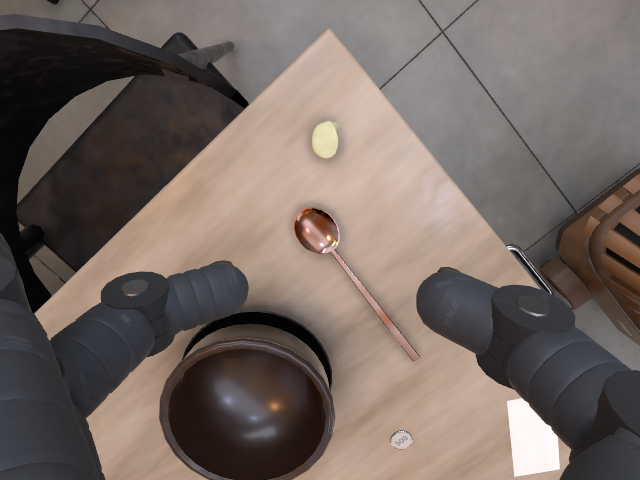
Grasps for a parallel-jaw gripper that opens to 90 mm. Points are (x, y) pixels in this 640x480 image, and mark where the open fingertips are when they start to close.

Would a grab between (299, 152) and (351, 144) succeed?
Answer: Yes

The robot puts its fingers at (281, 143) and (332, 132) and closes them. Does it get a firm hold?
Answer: No

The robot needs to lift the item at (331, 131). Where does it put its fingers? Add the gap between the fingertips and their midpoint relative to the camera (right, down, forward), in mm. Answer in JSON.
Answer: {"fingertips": [[300, 139], [349, 140]], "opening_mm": 46, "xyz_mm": [4, -95, 412]}

